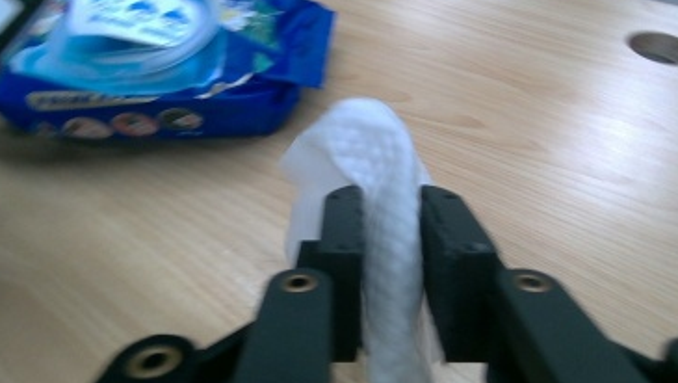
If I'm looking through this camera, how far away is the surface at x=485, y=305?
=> 7.3 centimeters.
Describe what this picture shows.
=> A black two-fingered gripper holds a white, textured wipe above a light wooden surface, with a blue plastic packet lying nearby.
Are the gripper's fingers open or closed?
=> The fingers are closed on a piece of white material.
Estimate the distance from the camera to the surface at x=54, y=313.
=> 17.2 centimeters.
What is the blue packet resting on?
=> The blue packet is resting on a light wood-grain surface.
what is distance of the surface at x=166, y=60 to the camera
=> 22.4 centimeters.
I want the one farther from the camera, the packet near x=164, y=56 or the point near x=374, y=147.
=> The packet.
